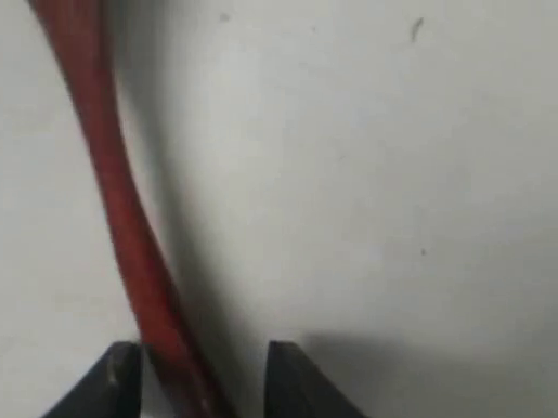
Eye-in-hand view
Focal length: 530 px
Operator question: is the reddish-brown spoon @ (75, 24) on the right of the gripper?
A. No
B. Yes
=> A.
